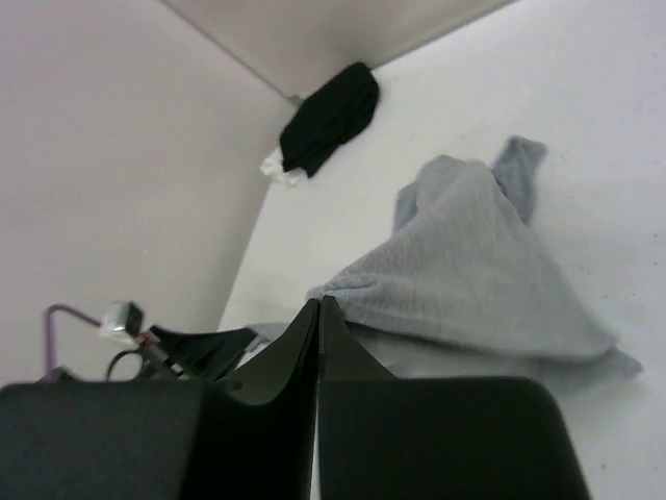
Query: what's the real distance the spot at (288, 164) to the spot at (492, 72)
Roughly is fine.
Result: 378 mm
Query: what depth is the spot at (288, 164) at
Roughly is fine.
Result: 754 mm
Query: Which is further off, the spot at (143, 213) or the spot at (562, 341)?
Result: the spot at (143, 213)
Query: Tell me the distance between the spot at (142, 98) and the spot at (292, 68). Roughly is fine.
Result: 303 mm
